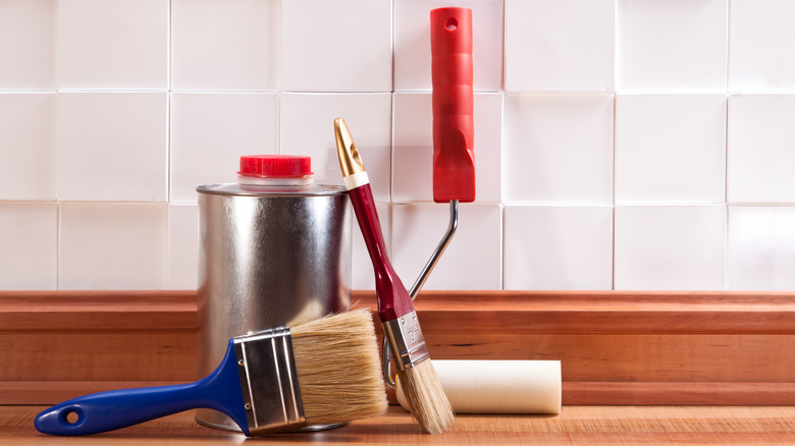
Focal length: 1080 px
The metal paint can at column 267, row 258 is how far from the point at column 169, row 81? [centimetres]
About 19.5 cm
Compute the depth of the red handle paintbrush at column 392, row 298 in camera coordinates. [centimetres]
About 70.3 cm
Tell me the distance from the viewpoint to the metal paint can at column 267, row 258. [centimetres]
About 70.3 cm
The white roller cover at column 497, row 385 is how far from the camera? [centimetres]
About 75.3 cm
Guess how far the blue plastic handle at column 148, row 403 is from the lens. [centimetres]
About 69.4 cm
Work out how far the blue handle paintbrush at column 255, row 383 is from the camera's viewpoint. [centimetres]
About 68.6 cm
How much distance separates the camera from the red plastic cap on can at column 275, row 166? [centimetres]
About 71.2 cm
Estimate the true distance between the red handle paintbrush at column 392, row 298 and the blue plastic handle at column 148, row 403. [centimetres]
About 17.0 cm
